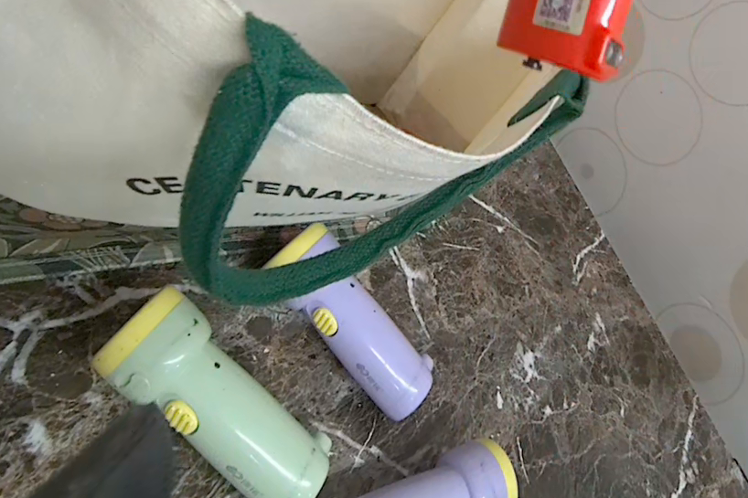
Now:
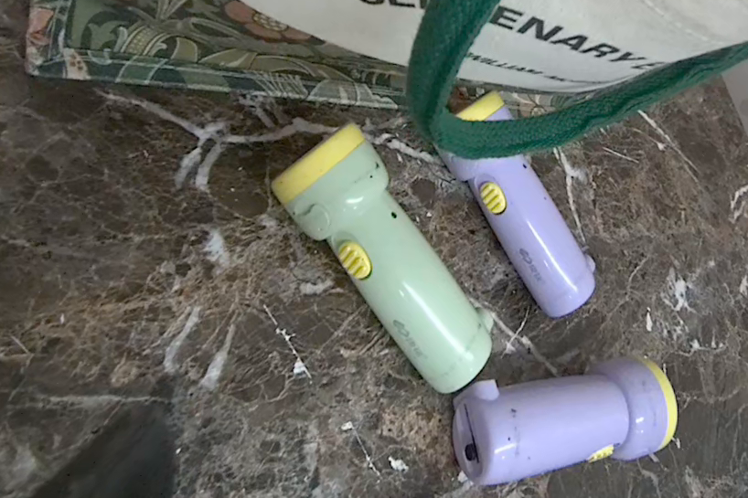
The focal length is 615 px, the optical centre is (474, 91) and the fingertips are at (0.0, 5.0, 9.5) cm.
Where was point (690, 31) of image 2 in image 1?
[413, 177]
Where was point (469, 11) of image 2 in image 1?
[211, 206]
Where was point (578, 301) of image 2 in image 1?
[417, 400]
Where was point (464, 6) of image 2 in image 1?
[205, 203]
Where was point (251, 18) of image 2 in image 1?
[46, 218]
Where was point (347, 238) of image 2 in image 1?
[171, 398]
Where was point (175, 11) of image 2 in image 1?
out of view
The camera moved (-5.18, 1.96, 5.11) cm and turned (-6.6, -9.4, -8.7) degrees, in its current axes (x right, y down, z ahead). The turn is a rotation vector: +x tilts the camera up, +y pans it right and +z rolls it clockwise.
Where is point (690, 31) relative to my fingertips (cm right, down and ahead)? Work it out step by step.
Match in image 1: (413, 177)
Lens distortion: small
Without the rotation = (413, 177) rotated by (6.6, 9.4, 8.7) degrees = (507, 103)
Disparity in x = 507 - 690 = -183 px
Pixels from centre = 507 - 474 = 33 px
Depth = (focal length * move right - pixels from centre * move ahead) / disparity = (615 * (-5.18) - 33 * 5.11) / (-183) = (-3185.7 - 168.63) / (-183) = -3354.33 / (-183) = 18.3 cm
Right of the camera = (x - centre x) * depth / focal length = (690 - 474) * 18.3 / 615 = 6.4 cm
Down from the camera = (y - centre y) * depth / focal length = (31 - 91) * 18.3 / 615 = -1.8 cm
From the fingertips = (right, down, depth) - fingertips = (6.4, -1.8, 18.3) - (0.0, 5.0, 9.5) = (6.4, -6.8, 8.8) cm
If I closed now, would that point be between the fingertips? no
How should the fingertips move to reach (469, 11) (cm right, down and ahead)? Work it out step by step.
Match in image 1: (211, 206)
Lens distortion: small
Without the rotation = (211, 206) rotated by (6.6, 9.4, 8.7) degrees = (317, 99)
Disparity in x = 317 - 469 = -152 px
Pixels from centre = 317 - 474 = -157 px
Depth = (focal length * move right - pixels from centre * move ahead) / disparity = (615 * (-5.18) - (-157) * 5.11) / (-152) = (-3185.7 - (-802.27)) / (-152) = -2383.43 / (-152) = 15.7 cm
Right of the camera = (x - centre x) * depth / focal length = (469 - 474) * 15.7 / 615 = -0.1 cm
Down from the camera = (y - centre y) * depth / focal length = (11 - 91) * 15.7 / 615 = -2.0 cm
From the fingertips = (right, down, depth) - fingertips = (-0.1, -2.0, 15.7) - (0.0, 5.0, 9.5) = (-0.1, -7.0, 6.2) cm
If I closed now, would that point be between the fingertips? no
